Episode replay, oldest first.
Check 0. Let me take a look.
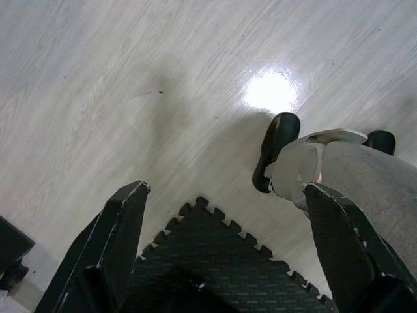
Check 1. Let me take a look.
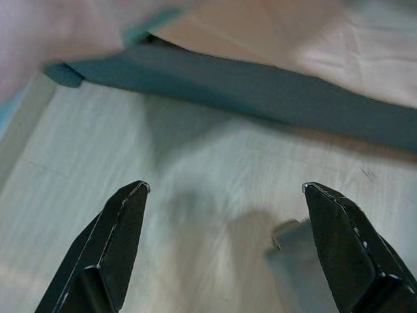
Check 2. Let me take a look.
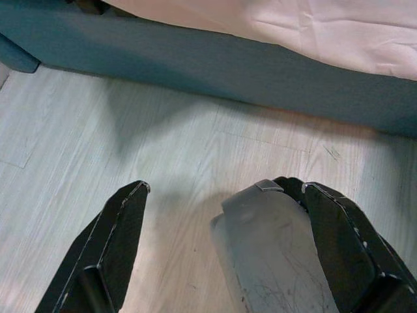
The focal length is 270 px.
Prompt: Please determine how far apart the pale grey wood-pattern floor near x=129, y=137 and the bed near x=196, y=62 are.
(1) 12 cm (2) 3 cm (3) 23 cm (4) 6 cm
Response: (3) 23 cm

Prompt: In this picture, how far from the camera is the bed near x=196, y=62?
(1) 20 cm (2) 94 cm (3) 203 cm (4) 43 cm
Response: (4) 43 cm

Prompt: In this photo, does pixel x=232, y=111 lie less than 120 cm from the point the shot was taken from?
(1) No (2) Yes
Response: (2) Yes

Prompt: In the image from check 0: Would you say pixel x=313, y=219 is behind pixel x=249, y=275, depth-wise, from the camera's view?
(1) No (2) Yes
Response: (1) No

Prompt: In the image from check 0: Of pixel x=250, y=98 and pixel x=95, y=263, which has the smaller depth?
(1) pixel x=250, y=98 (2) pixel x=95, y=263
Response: (2) pixel x=95, y=263

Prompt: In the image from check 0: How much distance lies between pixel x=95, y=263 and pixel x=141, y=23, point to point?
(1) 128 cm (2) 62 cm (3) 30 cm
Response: (2) 62 cm

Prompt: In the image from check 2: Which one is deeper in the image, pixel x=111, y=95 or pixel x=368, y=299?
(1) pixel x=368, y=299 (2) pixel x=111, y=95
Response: (2) pixel x=111, y=95

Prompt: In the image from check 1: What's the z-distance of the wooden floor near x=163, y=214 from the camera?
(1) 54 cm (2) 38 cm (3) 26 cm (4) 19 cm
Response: (1) 54 cm

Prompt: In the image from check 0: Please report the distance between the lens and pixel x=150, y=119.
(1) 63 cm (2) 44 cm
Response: (1) 63 cm

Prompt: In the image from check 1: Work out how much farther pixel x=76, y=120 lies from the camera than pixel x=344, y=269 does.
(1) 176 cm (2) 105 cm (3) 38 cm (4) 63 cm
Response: (4) 63 cm

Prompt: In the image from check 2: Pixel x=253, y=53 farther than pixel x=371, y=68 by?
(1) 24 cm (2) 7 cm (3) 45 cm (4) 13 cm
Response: (2) 7 cm

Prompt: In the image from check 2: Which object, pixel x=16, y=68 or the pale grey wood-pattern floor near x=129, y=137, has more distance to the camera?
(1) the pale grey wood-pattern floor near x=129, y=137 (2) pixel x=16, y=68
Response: (2) pixel x=16, y=68

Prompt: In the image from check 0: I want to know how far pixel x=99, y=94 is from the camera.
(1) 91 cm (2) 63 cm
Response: (2) 63 cm

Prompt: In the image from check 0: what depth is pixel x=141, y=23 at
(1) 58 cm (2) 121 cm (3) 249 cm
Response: (1) 58 cm

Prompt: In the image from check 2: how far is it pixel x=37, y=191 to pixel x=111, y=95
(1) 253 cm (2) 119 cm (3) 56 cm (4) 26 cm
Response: (4) 26 cm

